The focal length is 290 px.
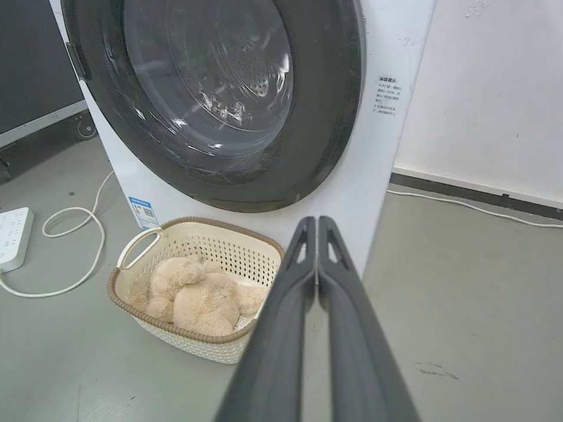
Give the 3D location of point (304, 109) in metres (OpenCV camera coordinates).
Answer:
(0.031, -0.136, 0.385)

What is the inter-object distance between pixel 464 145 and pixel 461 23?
339mm

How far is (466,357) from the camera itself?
21.70 inches

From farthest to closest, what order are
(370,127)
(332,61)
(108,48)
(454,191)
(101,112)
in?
(454,191) > (101,112) > (108,48) > (370,127) > (332,61)

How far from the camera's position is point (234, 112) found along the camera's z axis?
529 millimetres

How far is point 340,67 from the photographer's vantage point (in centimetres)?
32.5

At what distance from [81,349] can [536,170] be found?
49.06 inches

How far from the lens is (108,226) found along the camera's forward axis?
2.891 feet

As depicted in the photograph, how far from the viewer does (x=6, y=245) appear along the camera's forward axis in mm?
797

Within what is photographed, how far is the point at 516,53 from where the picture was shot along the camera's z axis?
2.145ft

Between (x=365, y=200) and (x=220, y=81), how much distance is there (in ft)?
1.048

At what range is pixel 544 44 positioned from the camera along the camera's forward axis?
61.8 centimetres

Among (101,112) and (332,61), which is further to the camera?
(101,112)

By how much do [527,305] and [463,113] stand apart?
53.8 centimetres

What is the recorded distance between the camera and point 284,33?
0.390 metres

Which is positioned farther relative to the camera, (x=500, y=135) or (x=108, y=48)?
(x=500, y=135)

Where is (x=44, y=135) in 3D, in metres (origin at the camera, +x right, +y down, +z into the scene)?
(-1.049, -0.336, 1.349)

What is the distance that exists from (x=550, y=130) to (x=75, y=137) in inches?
70.23

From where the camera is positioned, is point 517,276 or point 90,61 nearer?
point 90,61

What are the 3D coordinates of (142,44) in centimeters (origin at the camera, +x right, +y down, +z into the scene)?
(-23.2, -27.8, 49.6)

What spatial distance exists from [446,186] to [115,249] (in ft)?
3.360

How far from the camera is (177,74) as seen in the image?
53.7 centimetres

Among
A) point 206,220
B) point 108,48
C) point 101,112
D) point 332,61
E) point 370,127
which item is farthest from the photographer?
point 206,220
